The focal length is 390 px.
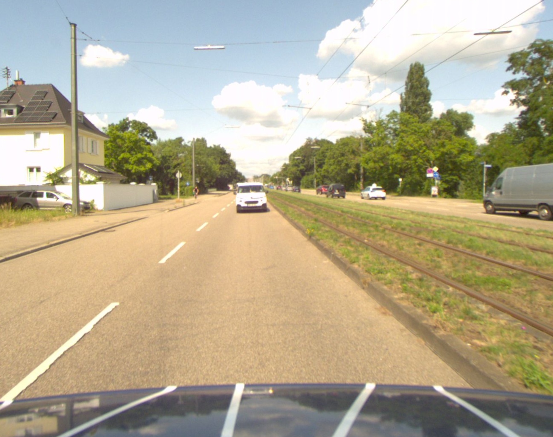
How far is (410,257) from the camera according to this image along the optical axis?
787cm

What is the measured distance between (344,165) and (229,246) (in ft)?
226

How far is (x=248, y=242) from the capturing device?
439 inches

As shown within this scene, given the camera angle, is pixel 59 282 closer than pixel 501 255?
Yes

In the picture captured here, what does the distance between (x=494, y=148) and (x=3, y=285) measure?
46278 millimetres

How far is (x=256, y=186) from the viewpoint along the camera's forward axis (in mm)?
24266

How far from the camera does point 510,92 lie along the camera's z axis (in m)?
45.8

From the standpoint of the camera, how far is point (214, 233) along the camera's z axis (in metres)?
13.9

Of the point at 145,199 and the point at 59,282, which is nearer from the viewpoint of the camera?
the point at 59,282

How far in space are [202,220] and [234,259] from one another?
10.6m

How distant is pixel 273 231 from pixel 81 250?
621 centimetres

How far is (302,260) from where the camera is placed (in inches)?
330

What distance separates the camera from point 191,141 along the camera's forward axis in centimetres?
7235

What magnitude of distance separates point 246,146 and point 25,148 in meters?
43.7

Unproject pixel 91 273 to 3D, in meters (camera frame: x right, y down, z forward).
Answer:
(-3.84, 1.13, 7.71)

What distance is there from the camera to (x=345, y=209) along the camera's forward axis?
2124cm

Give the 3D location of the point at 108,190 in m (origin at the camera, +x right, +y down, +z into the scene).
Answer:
(-12.05, -2.00, 26.28)

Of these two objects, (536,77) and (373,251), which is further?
(536,77)

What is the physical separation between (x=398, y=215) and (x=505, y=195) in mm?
6649

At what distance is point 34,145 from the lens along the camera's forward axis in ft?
99.7

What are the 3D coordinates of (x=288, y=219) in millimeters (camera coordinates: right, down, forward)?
(411, 0, 16700)

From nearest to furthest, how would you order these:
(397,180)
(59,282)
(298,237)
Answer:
1. (59,282)
2. (298,237)
3. (397,180)

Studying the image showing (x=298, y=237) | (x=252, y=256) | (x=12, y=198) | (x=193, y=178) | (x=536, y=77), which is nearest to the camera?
(x=252, y=256)
